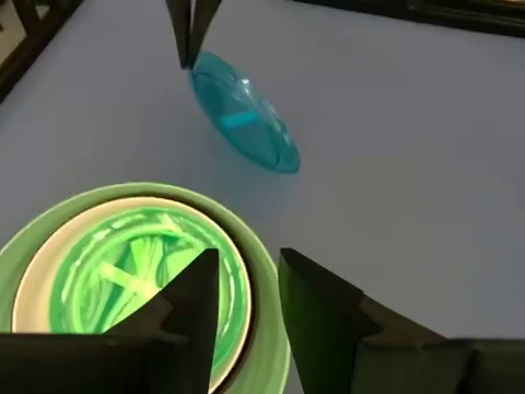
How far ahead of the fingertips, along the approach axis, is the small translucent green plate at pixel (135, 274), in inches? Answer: 6.9
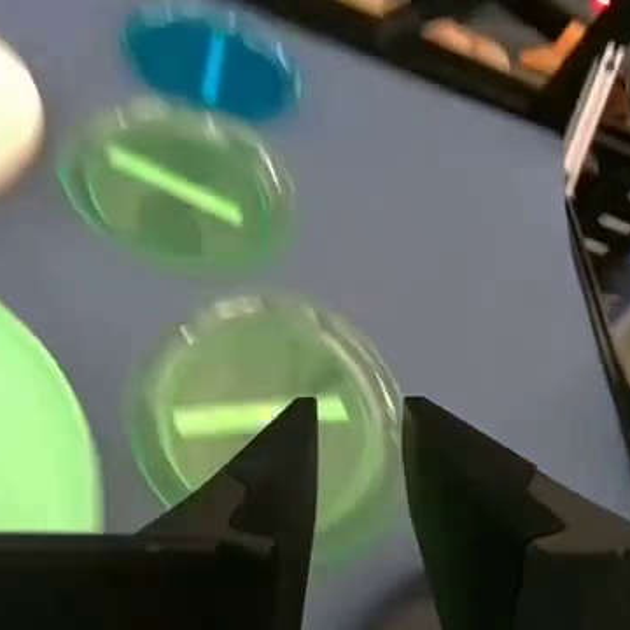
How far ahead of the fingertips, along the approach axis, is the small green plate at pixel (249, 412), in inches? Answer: 6.9
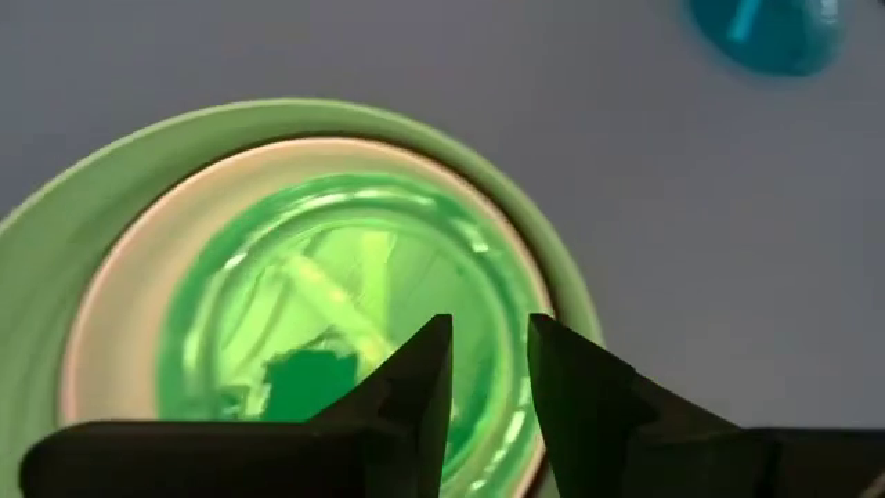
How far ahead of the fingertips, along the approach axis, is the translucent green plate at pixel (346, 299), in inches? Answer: 3.3
